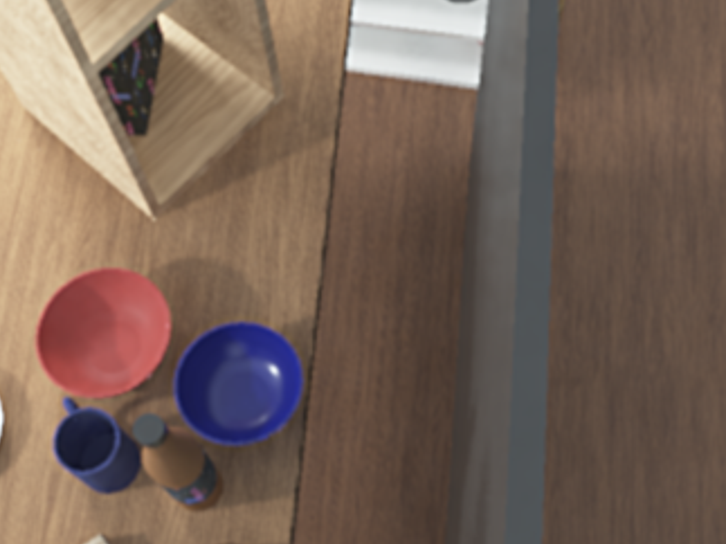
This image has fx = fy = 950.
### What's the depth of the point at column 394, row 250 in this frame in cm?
198

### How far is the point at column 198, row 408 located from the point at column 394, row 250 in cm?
96

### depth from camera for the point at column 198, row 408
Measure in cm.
108

